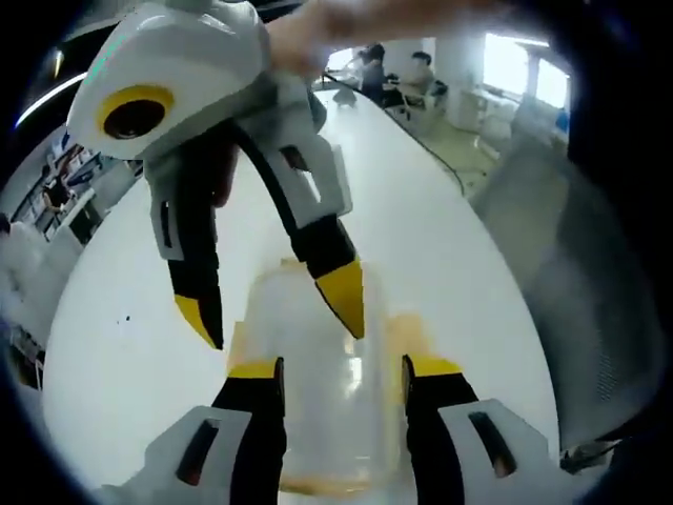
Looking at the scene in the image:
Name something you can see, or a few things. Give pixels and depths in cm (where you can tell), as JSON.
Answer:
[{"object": "clear plastic container", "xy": [331, 405]}, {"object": "grey mesh chair", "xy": [589, 316]}, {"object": "white table", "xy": [463, 243], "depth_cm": 28.7}]

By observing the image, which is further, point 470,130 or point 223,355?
point 470,130

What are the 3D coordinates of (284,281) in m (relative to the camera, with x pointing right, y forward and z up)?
(-0.071, 0.266, -0.035)

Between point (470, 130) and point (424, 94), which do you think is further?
point (470, 130)

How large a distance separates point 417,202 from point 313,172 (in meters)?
0.30

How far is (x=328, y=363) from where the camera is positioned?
0.648ft

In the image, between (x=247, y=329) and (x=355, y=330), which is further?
(x=247, y=329)

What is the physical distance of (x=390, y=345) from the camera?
206 millimetres

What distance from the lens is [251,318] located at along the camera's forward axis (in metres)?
0.23

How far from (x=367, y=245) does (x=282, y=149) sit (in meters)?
0.22

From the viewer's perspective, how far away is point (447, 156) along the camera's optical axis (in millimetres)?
2270

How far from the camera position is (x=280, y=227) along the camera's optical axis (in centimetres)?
33.2

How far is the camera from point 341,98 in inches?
34.67

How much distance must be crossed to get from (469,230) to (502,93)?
409.3cm

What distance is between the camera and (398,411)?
0.16 meters

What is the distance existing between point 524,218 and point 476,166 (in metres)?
2.43

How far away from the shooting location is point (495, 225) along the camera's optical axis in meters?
0.33

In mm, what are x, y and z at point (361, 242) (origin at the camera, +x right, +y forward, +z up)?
(25, 301, 14)
